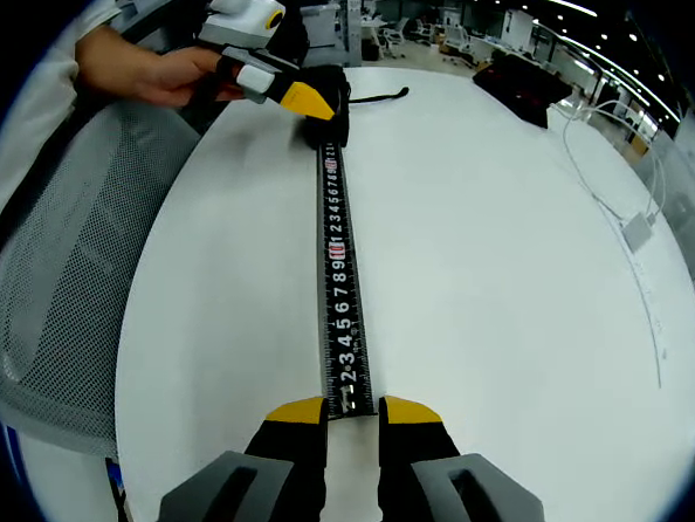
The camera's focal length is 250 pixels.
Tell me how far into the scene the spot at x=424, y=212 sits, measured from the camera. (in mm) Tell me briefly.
195 mm, roughly.
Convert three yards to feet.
Nine feet
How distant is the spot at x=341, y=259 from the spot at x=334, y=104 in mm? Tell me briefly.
About 159 mm.
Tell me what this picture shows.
A black measuring tape with white numbers is stretched across a white table between yellow-tipped gripper fingers and another gripper-like device held by a person, with an office in the background.
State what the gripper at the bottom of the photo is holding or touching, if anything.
Its yellow-tipped fingers are at the free end of a black measuring tape.
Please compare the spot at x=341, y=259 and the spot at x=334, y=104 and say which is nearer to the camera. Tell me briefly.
Should be the spot at x=341, y=259.
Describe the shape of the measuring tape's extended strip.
It is a long, narrow, straight strip.
